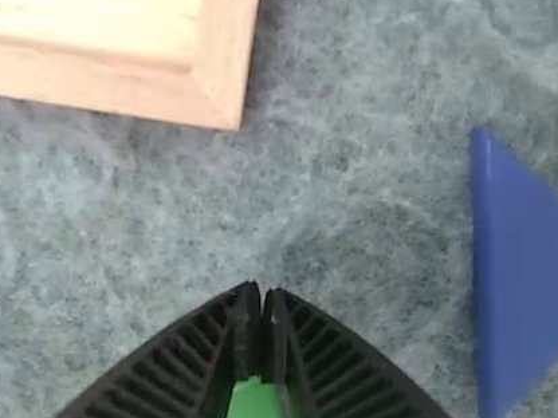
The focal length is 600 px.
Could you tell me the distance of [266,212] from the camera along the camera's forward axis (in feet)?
0.437

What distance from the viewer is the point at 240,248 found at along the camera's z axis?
13.5 centimetres

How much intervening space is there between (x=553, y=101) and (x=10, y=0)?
115 mm

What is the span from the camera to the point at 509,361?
0.132 metres

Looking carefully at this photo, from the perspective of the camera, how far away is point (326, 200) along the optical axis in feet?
0.437

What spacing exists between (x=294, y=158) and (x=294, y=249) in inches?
0.81

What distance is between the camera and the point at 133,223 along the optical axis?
132mm

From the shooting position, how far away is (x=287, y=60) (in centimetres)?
12.7

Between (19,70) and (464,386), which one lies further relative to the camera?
(464,386)

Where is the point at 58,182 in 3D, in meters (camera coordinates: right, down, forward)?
(-0.046, -0.006, 0.130)

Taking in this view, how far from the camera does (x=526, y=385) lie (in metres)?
0.134

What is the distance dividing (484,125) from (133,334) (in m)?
0.091

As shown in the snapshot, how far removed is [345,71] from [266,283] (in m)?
0.050

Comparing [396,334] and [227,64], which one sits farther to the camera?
[396,334]

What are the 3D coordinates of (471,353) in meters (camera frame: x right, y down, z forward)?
(0.046, 0.034, 0.142)

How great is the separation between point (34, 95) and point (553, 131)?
4.28 inches

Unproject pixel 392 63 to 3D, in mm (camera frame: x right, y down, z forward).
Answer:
(24, -31, 128)

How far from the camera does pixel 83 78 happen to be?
117 mm

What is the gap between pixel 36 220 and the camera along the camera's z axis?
0.430ft
